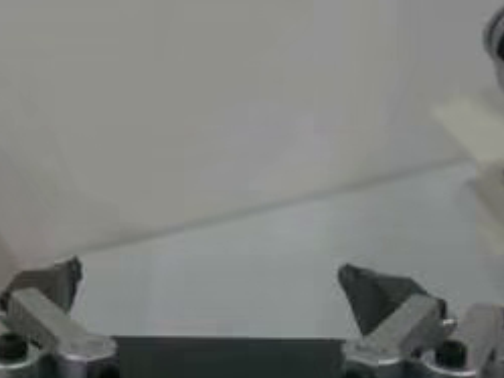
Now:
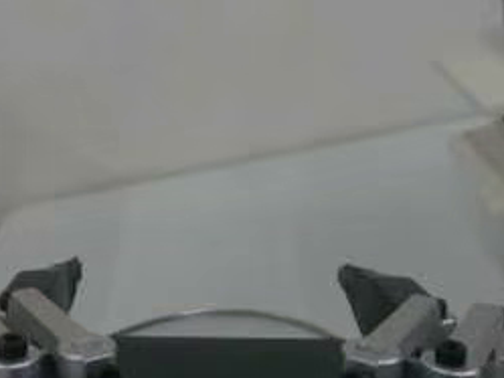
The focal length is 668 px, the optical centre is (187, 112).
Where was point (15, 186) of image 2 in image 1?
[46, 243]
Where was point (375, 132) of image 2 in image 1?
[389, 176]
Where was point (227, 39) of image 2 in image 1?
[243, 95]
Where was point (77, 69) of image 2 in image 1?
[103, 130]
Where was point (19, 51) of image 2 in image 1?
[47, 115]
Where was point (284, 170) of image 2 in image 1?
[303, 218]
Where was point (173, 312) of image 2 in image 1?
hidden
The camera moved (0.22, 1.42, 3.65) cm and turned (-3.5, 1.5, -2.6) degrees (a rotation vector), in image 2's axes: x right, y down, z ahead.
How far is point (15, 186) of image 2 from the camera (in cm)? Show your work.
Match in image 1: (46, 243)
Lens distortion: small
Without the rotation = (46, 243) rotated by (3.5, -1.5, 2.6) degrees = (24, 195)
Disparity in x = 24 - 15 = 9 px, too small to triangulate
Estimated depth ≈ 71.8 cm
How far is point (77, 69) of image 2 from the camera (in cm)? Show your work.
Match in image 1: (103, 130)
Lens distortion: small
Without the rotation = (103, 130) rotated by (3.5, -1.5, 2.6) degrees = (85, 85)
Disparity in y = 85 - 69 = 16 px
Pixels from centre = 85 - 112 = -27 px
Depth = (focal length · move down - pixels from centre · move ahead) / disparity = (668 · 1.42 - (-27) · 3.65) / 16 = (948.56 - (-98.55)) / 16 = 1047.11 / 16 = 65.4 cm
